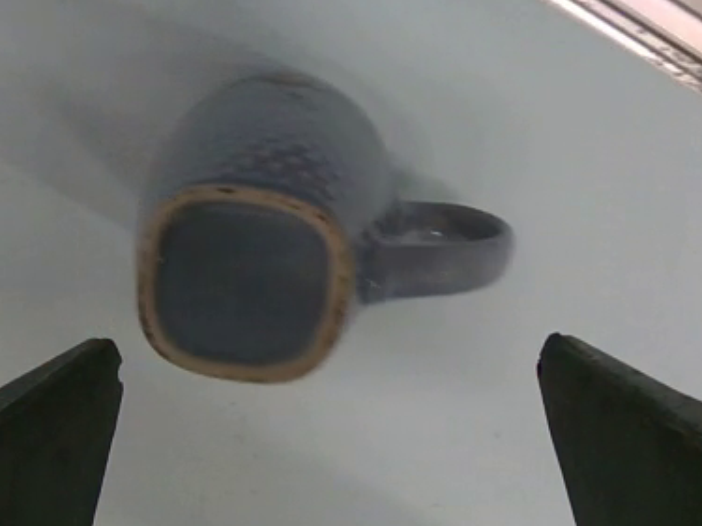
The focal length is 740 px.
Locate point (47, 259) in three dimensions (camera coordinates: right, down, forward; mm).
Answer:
(-99, -1, 235)

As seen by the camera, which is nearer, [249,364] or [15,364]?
[249,364]

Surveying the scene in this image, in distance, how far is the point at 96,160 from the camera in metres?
0.225

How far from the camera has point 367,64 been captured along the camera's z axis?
21.5 centimetres

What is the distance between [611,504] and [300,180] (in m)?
0.081

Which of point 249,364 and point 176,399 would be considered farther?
point 176,399

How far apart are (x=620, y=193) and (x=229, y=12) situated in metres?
0.130

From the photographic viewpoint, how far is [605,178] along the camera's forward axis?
0.226 metres

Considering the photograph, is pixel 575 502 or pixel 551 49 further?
pixel 551 49

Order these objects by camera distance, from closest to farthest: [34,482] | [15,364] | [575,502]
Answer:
[34,482] → [575,502] → [15,364]

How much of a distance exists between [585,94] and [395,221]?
2.90 inches

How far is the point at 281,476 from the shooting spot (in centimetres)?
26.2

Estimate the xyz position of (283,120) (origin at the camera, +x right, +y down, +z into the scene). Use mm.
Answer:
(-16, -33, 172)

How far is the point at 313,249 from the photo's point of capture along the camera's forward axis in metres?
0.143

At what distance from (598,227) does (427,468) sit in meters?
0.103

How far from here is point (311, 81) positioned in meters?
0.217

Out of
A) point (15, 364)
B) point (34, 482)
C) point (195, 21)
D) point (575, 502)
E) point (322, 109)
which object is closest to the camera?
point (34, 482)

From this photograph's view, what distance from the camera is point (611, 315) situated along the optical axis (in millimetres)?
241

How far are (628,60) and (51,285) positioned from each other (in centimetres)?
19.3

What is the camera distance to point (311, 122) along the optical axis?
0.580ft

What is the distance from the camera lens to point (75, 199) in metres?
0.229

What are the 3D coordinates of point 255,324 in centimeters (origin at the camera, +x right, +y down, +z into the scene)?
(-1.9, 1.3, 14.8)
